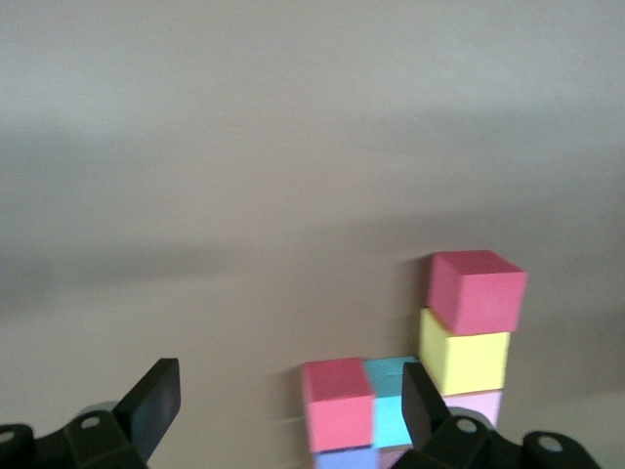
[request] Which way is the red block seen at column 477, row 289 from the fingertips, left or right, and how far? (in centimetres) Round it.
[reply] right 15
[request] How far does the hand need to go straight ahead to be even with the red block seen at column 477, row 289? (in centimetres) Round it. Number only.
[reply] 16
